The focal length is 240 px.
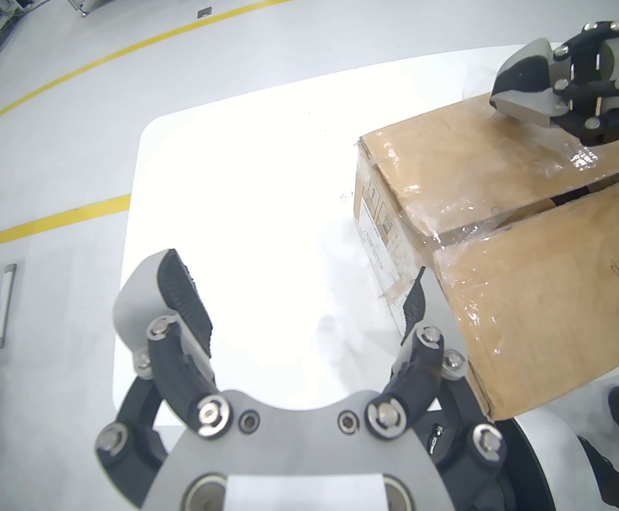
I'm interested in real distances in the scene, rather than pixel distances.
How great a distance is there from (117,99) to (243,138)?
1769mm

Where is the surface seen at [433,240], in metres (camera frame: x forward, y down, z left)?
(0.170, -0.011, -0.090)

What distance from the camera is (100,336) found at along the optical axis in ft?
3.336

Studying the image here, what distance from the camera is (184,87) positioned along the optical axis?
1405mm

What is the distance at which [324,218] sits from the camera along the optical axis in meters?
0.373

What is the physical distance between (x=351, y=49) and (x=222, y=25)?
982mm

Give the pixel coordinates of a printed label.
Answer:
(376, 243)

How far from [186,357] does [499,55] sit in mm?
678

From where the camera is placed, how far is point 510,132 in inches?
7.51

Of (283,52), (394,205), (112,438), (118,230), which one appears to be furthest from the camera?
(283,52)

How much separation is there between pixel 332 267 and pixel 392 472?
30.3cm

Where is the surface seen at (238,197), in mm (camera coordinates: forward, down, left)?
(405, -102, 124)

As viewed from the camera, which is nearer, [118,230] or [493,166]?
[493,166]

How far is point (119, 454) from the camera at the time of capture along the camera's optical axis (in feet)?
0.183

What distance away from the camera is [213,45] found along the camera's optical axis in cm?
148.9

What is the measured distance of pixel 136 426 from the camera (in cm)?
6.4

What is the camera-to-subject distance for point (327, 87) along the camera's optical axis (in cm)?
44.9

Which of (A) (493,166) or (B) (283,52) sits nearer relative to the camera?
(A) (493,166)
